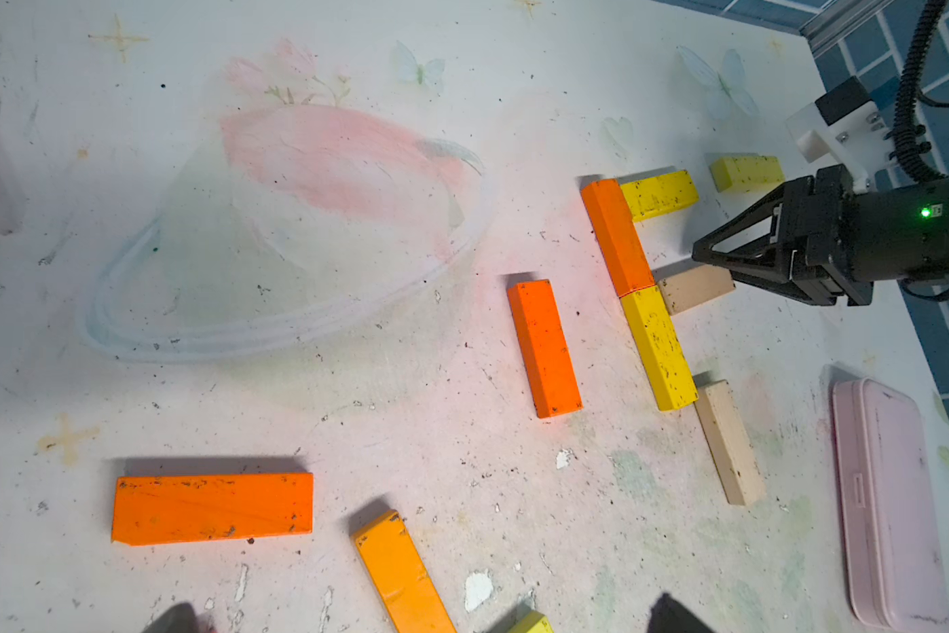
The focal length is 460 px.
Input: Gripper needs to go left or right to reach the orange bar at (168, 509)?
Output: left
Input: What distance along the pointing axis separates the jaws from the orange bar at (168, 509) (cm)? Digits only.
Output: 9.8
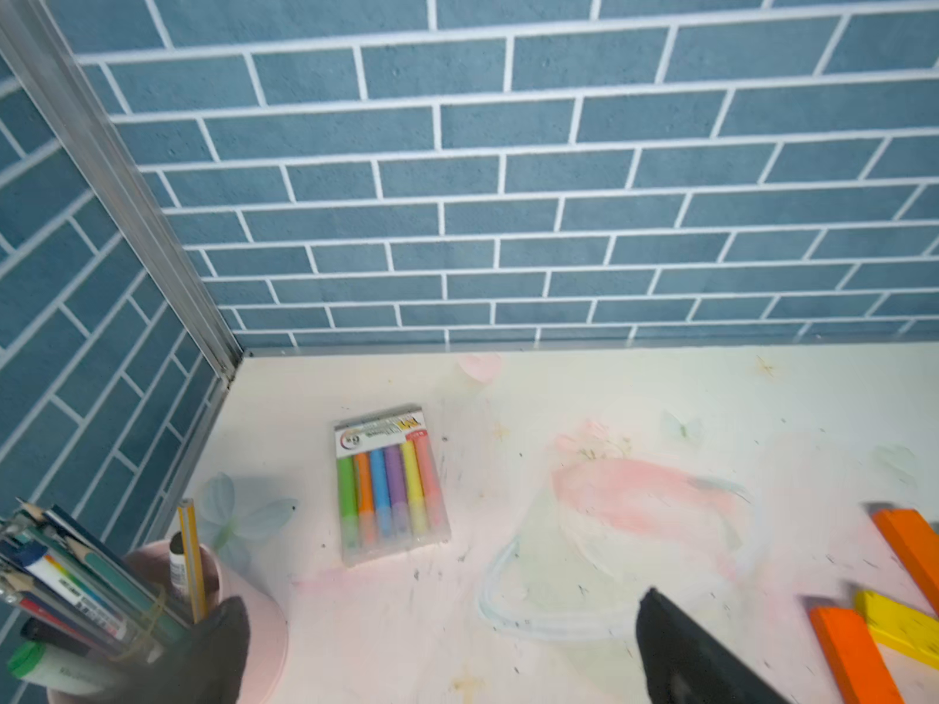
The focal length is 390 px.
Input: Gripper needs to go left or right to reach the chalk pack at (389, 492)?
Output: left
Input: What distance along the pointing axis separates the jaws from the orange bar at (871, 676) (cm)? Digits only.
Output: 9.5
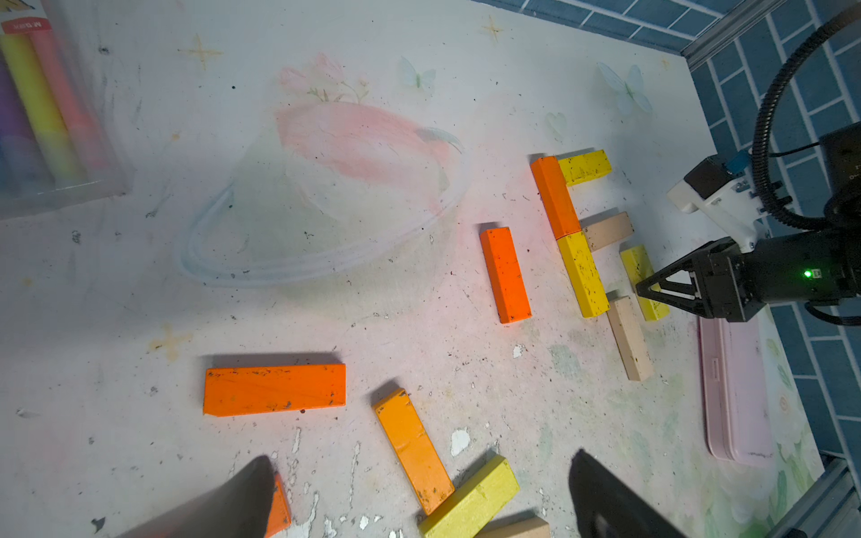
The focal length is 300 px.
Input: Gripper needs to go left or right to reach the orange bar at (396, 411)?
Output: left
Input: What distance along the pointing axis separates the jaws from the orange bar at (396, 411) (cm)? Digits only.
Output: 10.7
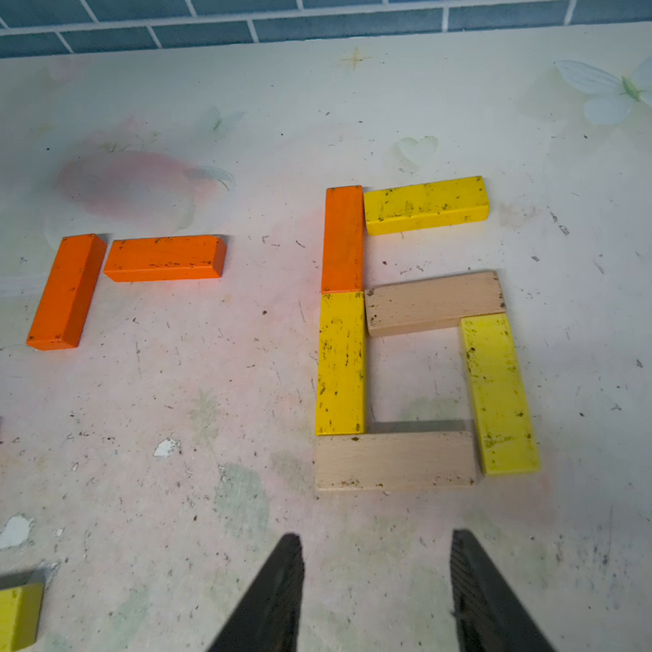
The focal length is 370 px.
Input: Gripper needs to go left or right to reach the orange bar at (186, 256)?
Output: left
Input: What distance along the pointing axis separates the jaws from the orange bar at (186, 256) (cm)? Digits only.
Output: 21.3
